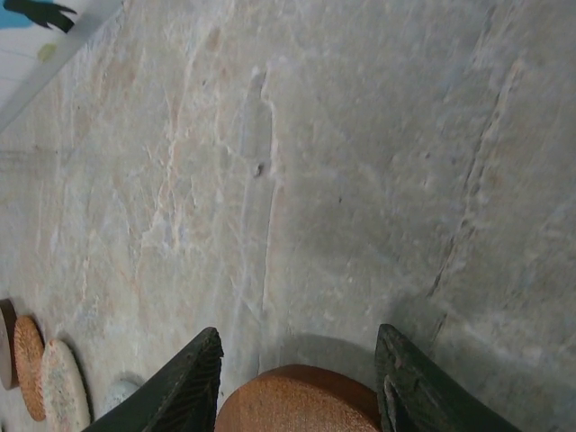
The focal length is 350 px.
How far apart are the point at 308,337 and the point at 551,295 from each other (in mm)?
69

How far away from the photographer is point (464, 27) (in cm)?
7.8

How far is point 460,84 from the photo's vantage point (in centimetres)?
8.0

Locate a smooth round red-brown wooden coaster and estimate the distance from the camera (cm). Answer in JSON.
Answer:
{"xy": [297, 400], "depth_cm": 10.5}

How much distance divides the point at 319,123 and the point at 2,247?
0.502 metres

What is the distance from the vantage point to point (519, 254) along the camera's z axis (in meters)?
0.074

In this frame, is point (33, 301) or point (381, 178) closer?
point (381, 178)

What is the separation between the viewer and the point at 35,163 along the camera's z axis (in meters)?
0.311

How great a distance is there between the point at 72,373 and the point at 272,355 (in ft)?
0.714

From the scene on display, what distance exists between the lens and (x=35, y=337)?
33.6 cm

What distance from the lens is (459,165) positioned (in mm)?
81

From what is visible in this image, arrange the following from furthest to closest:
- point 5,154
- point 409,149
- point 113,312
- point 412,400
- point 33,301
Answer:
1. point 5,154
2. point 33,301
3. point 113,312
4. point 409,149
5. point 412,400

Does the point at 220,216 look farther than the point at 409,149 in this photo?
Yes

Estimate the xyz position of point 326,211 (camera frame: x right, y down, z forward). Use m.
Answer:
(0.011, -0.002, 0.107)

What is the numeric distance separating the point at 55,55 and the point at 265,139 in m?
0.298

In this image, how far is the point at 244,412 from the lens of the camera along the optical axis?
0.121 meters

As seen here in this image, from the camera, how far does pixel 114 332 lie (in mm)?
221

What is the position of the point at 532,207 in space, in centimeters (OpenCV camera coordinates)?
(5.0, -0.2, 7.2)
